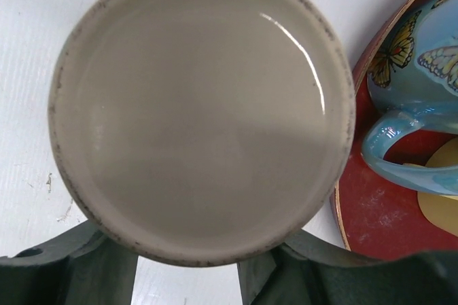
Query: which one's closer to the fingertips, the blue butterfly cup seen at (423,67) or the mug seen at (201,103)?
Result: The mug
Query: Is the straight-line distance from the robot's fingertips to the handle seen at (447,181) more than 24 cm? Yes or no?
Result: No
